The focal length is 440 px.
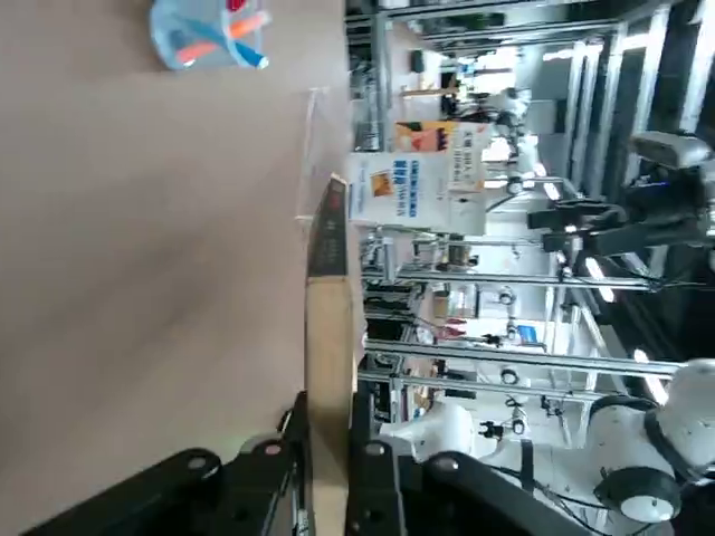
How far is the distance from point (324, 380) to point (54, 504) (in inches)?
17.75

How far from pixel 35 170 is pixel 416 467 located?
43.3 cm

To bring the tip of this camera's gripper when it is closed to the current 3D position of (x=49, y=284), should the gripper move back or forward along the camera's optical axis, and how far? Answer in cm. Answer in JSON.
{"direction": "forward", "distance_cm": 24.4}

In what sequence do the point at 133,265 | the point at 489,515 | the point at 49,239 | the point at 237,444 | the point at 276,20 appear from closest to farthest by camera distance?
the point at 489,515
the point at 49,239
the point at 133,265
the point at 237,444
the point at 276,20

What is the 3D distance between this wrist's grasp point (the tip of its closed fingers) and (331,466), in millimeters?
32

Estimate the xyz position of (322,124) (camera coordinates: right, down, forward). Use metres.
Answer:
(-0.093, -0.375, 1.083)

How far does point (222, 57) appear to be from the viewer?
54.9 centimetres

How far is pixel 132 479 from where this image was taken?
0.097 meters

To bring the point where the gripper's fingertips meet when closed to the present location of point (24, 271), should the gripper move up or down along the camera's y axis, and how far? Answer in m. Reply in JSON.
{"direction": "up", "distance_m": 0.053}

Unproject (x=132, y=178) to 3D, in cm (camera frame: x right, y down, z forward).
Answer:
(-26.0, -11.0, 49.3)

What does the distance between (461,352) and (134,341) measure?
1.209 metres

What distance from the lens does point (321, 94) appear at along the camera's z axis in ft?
3.498

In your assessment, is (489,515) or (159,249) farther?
(159,249)

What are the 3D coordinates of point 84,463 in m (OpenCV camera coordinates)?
(-0.285, 0.197, 0.444)

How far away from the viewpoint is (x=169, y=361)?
56.6 centimetres

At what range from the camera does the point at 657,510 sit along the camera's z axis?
64.9 cm

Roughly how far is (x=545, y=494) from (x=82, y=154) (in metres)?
0.852

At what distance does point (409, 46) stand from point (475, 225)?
67.46 inches

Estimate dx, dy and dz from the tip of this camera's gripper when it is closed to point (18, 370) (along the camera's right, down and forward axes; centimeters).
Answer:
(-28.9, 3.3, 21.9)

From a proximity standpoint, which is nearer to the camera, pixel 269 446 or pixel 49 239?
pixel 269 446

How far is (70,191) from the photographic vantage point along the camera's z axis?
0.417 m

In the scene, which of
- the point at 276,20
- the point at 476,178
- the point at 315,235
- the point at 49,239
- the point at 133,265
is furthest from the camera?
the point at 476,178

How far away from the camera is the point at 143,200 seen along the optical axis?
0.512m

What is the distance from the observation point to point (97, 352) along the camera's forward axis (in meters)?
0.454

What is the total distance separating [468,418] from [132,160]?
779mm

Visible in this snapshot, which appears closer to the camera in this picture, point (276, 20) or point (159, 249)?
point (159, 249)

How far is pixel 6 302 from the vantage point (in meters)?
0.363
